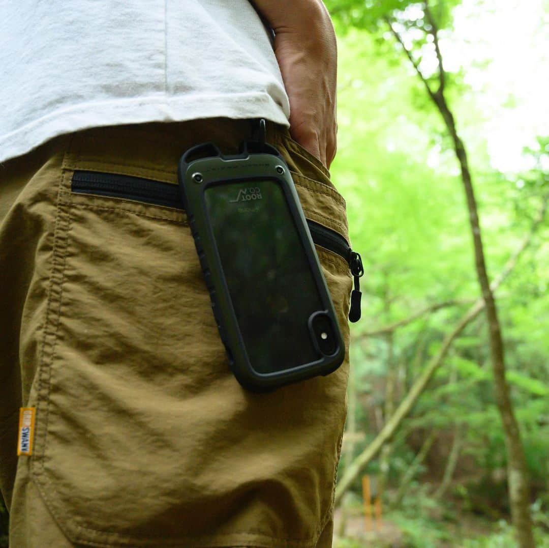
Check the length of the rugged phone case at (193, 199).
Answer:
15.7 cm
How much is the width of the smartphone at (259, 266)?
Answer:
7.2 cm
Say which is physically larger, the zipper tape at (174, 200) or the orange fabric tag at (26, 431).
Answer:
the zipper tape
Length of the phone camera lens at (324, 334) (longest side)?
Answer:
2.7 cm
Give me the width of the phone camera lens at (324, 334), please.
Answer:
1.3 cm
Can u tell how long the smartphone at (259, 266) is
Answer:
16.0 cm
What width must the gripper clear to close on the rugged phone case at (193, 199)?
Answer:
7.1 cm
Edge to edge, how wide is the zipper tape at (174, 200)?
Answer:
1.3 cm
